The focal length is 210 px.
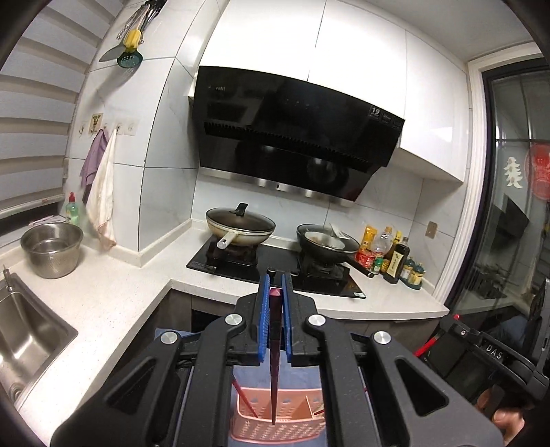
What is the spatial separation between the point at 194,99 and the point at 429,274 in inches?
59.67

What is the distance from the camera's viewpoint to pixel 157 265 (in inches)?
27.28

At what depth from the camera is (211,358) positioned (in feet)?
0.174

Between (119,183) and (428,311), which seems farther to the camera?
(428,311)

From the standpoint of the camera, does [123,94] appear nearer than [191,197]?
Yes

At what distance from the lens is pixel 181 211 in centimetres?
102.8

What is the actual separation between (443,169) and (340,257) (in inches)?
27.51

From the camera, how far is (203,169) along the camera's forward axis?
1089mm

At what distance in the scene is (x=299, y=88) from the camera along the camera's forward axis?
26.83 inches

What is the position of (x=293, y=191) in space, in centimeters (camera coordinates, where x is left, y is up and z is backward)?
(-9.9, 17.3, -112.2)

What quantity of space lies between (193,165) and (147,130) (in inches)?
20.05

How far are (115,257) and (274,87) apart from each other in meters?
0.881

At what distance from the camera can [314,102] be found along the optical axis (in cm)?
71.2

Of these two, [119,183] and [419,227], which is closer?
[119,183]

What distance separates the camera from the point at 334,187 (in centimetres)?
108.3

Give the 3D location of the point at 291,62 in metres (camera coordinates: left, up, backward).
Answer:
(-0.064, 0.641, -0.661)

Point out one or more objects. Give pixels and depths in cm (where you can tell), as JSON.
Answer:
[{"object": "pink perforated utensil basket", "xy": [279, 429]}, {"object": "black hood", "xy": [292, 137], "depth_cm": 81.3}, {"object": "black hob", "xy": [275, 268]}, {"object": "black wok", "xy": [323, 240]}, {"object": "dark maroon chopstick", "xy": [275, 343]}, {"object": "steel sink", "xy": [27, 336]}]

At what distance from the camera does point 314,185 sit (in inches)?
42.81
